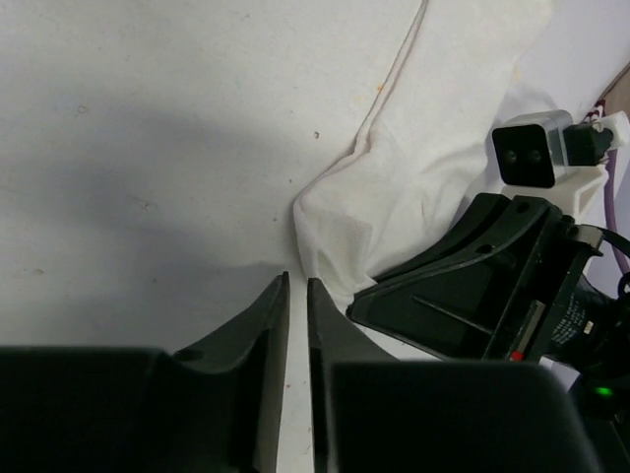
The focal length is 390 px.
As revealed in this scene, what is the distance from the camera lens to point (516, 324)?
0.657 ft

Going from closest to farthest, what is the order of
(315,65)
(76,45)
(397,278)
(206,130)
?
(76,45), (206,130), (315,65), (397,278)

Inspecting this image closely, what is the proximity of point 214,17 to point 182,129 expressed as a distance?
0.037 metres

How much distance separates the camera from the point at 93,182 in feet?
0.376

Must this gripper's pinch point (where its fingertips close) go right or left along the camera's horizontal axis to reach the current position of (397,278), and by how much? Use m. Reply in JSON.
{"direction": "right", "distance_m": 0.049}

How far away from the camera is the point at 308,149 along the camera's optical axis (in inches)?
6.47

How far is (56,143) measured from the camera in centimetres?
10.6

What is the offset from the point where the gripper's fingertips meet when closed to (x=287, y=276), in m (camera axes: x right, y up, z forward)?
(-0.005, 0.002, 0.018)

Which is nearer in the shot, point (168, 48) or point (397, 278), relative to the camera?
point (168, 48)

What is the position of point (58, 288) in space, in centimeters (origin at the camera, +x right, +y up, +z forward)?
(-7.8, -1.5, 11.6)

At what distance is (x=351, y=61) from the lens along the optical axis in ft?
0.545

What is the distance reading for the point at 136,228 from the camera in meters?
0.127

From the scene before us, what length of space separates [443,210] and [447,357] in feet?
0.291

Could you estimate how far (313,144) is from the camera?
6.51 inches

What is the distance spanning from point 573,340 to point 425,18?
0.199 m

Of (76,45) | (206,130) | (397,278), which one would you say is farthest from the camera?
(397,278)

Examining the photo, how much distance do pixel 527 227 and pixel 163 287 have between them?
179mm

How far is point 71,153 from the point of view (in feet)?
0.357

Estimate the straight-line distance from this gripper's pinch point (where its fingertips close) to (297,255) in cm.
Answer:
3.0

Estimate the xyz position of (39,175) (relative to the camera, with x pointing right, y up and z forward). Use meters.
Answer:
(-0.076, 0.017, 0.105)

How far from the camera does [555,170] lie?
22.5 centimetres

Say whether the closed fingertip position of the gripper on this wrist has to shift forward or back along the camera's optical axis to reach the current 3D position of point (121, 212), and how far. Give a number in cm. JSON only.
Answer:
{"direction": "back", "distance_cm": 2.7}

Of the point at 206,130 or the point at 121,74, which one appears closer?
the point at 121,74

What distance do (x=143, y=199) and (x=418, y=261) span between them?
14.9 cm

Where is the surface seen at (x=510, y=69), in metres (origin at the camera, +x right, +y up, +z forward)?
(0.133, 0.114, 0.257)

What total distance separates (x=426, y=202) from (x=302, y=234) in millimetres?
95

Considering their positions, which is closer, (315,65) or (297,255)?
(315,65)
